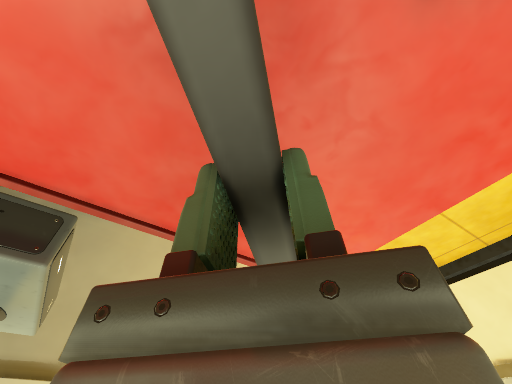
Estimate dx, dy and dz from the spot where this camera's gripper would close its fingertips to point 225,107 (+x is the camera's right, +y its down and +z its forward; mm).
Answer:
(-12, -25, -45)

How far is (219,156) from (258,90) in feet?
0.10

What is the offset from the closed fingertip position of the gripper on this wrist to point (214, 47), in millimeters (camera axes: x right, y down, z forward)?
(-13, -39, -58)

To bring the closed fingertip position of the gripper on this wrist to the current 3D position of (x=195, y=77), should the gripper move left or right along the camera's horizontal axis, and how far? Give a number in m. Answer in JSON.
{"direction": "left", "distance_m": 0.020}

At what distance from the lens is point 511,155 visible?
0.723 ft

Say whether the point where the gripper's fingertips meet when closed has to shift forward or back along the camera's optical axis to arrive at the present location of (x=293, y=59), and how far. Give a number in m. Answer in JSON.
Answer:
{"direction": "forward", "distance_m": 0.032}

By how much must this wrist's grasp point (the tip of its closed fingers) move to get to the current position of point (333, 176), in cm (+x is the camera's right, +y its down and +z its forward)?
(7.3, -1.0, 10.3)

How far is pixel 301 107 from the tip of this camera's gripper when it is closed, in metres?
0.09

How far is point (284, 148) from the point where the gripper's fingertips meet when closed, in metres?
0.09

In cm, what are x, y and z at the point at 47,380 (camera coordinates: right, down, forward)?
(-47.8, 43.2, 56.5)

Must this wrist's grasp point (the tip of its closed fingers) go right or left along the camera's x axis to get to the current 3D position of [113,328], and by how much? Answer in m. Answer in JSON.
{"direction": "left", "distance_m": 0.038}

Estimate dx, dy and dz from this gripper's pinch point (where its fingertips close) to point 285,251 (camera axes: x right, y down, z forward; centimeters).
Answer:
(1.7, 4.1, 1.9)

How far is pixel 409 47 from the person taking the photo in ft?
0.52

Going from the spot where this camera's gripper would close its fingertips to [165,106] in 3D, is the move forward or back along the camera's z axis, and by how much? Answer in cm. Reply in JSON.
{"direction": "forward", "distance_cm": 5.3}

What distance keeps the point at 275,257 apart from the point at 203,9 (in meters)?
0.13

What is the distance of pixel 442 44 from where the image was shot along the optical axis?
15.8cm

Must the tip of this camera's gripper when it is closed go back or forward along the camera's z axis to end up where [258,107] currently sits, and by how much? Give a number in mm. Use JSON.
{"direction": "back", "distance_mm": 44}

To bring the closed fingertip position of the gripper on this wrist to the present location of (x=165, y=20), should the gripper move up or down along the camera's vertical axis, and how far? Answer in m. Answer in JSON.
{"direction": "up", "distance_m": 0.044}

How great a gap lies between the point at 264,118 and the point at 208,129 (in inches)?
0.84

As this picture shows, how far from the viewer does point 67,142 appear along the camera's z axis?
204 millimetres
